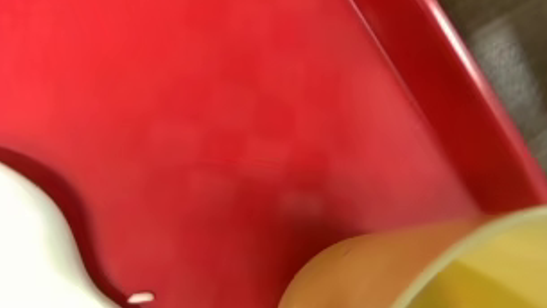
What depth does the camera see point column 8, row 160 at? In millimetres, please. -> 148 mm
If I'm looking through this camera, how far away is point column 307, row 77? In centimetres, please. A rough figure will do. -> 16 cm
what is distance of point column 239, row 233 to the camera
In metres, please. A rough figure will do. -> 0.16 m
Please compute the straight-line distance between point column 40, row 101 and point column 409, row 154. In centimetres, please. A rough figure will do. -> 10 cm
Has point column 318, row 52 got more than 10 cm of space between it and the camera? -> Yes
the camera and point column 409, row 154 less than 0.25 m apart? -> Yes
